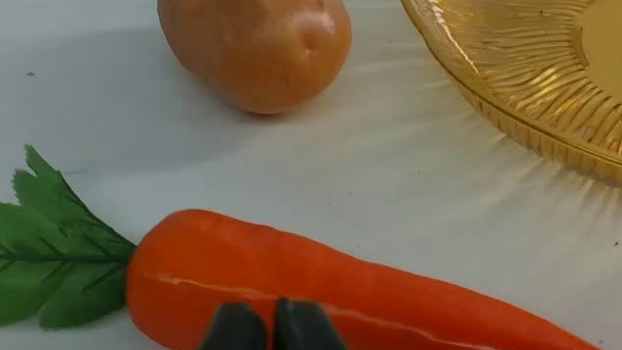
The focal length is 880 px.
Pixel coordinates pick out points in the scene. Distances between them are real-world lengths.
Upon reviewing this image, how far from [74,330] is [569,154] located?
6.46 inches

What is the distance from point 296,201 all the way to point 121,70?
0.331 feet

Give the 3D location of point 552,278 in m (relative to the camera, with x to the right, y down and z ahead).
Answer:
(0.076, 0.033, 0.288)

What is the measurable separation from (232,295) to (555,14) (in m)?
0.205

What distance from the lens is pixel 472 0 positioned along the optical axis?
1.199ft

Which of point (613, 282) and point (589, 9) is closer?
point (613, 282)

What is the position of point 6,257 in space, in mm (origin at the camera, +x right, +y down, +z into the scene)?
(-98, 27, 279)

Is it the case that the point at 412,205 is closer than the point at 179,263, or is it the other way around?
the point at 179,263

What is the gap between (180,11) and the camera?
30.5 cm

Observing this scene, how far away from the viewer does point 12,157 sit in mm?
316

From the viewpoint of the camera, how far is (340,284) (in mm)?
237

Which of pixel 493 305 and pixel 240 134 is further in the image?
pixel 240 134

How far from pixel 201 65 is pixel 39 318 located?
0.103 meters

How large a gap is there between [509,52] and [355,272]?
14.8 centimetres

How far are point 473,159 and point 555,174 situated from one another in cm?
2.9

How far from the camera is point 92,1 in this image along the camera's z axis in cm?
38.8

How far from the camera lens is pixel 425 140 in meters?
0.332

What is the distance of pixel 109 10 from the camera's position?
384 mm

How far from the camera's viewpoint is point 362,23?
0.383 meters

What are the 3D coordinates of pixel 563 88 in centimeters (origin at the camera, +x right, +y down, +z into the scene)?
(9.4, -3.3, 34.0)

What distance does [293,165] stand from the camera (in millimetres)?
319
